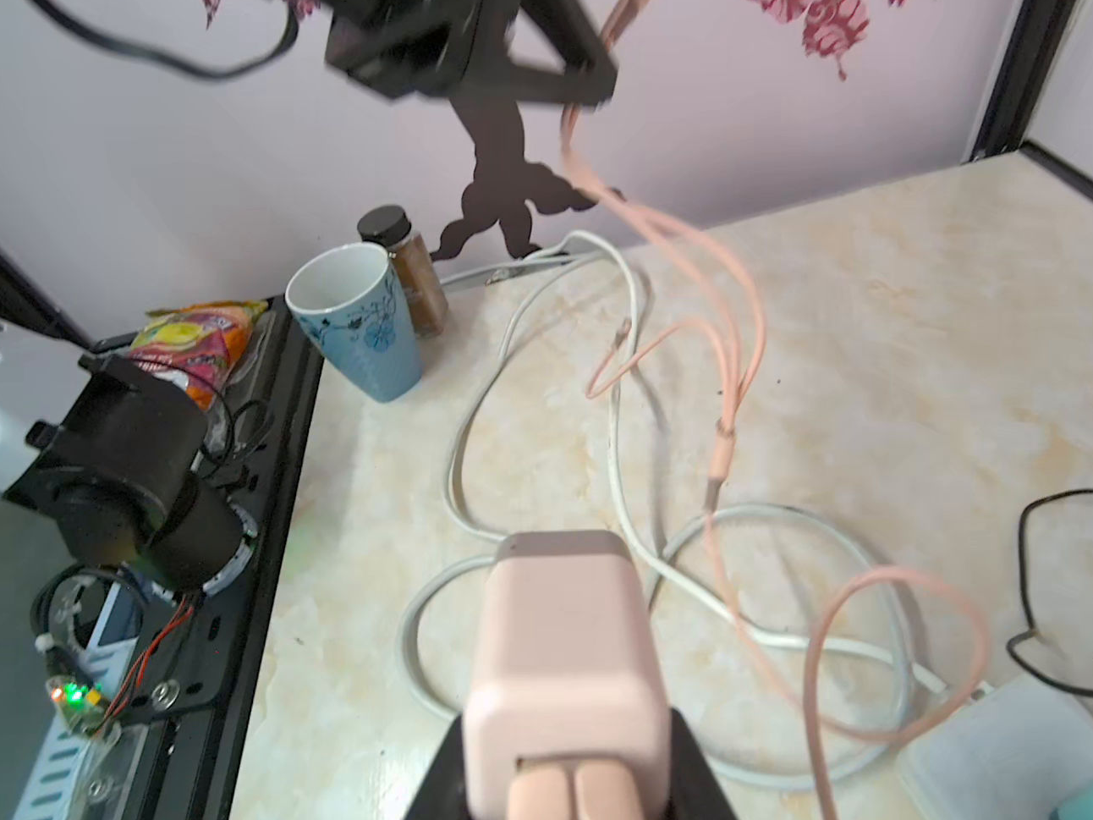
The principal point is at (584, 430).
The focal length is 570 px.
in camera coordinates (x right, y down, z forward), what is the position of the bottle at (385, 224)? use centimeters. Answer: (-15.0, -14.7, 46.8)
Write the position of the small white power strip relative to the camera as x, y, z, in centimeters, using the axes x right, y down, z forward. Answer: (19.0, 13.3, 24.0)
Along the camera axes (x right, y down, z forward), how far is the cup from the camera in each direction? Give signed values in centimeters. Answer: (-16.6, -6.6, 40.6)
